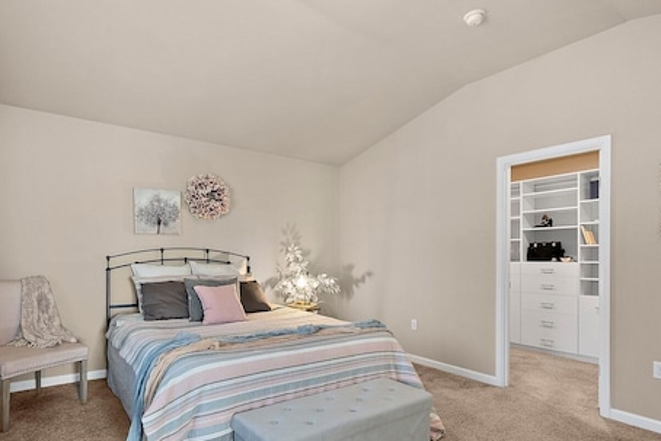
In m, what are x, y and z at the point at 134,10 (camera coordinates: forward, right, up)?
(2.67, -1.25, 1.33)

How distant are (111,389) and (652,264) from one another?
4.31m

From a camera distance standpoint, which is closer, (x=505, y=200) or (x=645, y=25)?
(x=645, y=25)

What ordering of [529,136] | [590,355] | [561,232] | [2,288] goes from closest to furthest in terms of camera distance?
[2,288], [529,136], [590,355], [561,232]

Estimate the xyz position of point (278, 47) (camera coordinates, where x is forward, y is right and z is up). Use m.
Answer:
(3.25, -0.41, 1.30)

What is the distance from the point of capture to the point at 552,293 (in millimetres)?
5185

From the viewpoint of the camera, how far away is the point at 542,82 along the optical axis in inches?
148

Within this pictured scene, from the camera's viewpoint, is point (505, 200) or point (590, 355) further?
point (590, 355)

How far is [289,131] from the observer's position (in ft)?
15.2

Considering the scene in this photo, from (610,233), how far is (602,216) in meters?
0.15

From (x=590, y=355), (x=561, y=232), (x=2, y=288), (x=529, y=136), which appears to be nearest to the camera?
(x=2, y=288)

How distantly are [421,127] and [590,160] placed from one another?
78.9 inches

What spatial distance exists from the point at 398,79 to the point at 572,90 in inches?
54.3

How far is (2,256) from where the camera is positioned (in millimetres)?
3288

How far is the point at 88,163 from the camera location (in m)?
3.78

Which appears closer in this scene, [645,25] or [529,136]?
[645,25]

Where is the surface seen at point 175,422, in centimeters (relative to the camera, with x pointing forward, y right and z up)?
(198, -78, -102)

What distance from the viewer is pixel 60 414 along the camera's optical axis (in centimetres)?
284

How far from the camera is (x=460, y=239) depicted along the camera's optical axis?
14.0ft

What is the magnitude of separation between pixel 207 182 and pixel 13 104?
180 cm

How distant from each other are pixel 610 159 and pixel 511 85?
1078 millimetres

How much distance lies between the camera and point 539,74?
3.78 meters

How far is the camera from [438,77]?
408 centimetres
